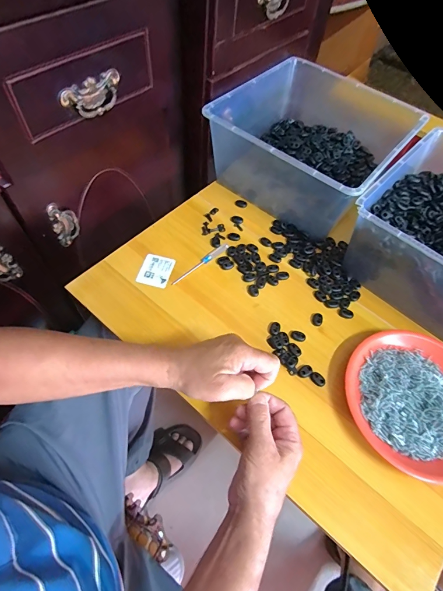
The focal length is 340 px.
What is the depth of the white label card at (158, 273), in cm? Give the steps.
Opposite edges: (161, 256), (149, 286)
Actual size ≈ 5.3 cm
Apparent size = sqrt((161 - 149)^2 + (286 - 256)^2) = 32 px
Depth = focal length * actual size / apparent size = 340 * 5.3 / 32 = 56.3 cm
